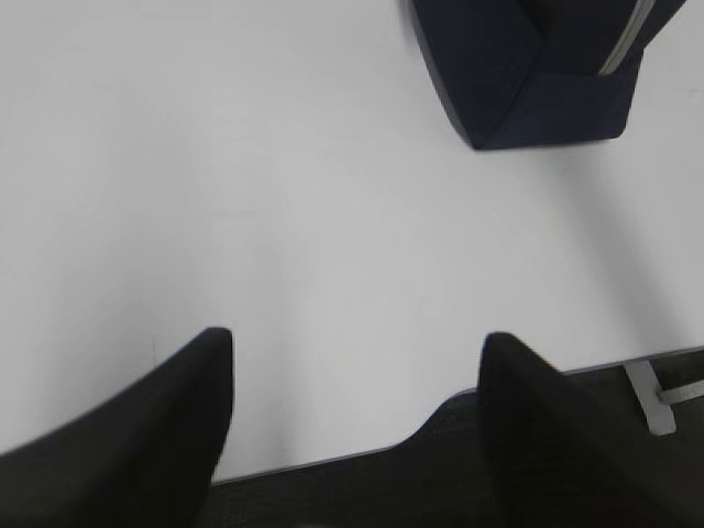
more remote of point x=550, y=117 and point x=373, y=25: Point x=373, y=25.
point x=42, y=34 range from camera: 496 mm.
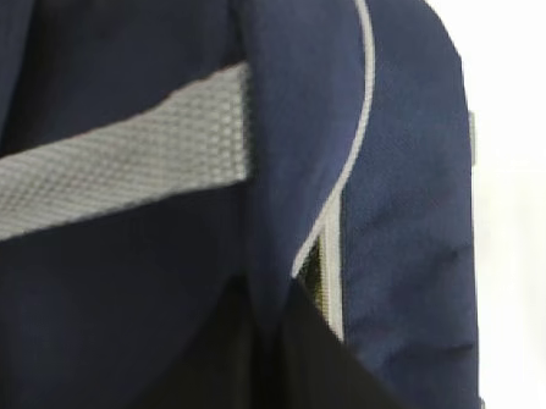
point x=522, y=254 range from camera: 554 mm.
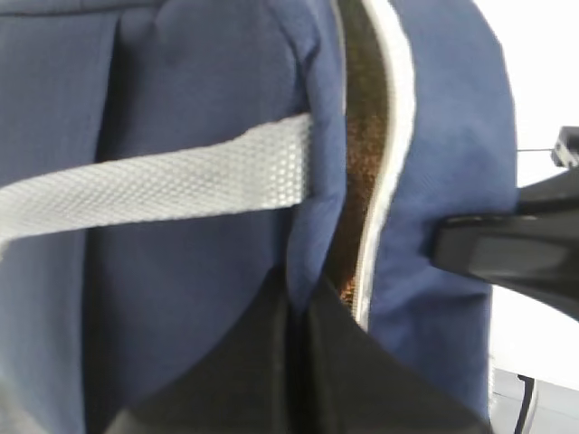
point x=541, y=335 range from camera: 728 mm.
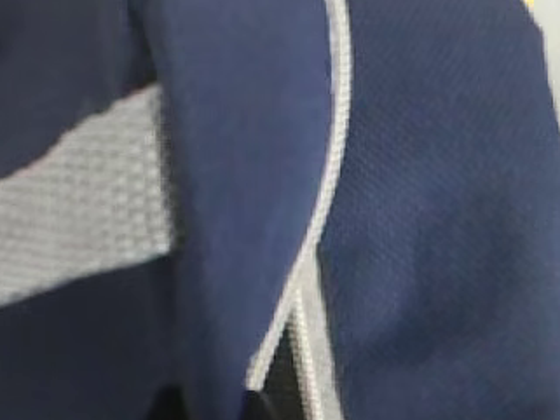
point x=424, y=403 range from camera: 121 mm.
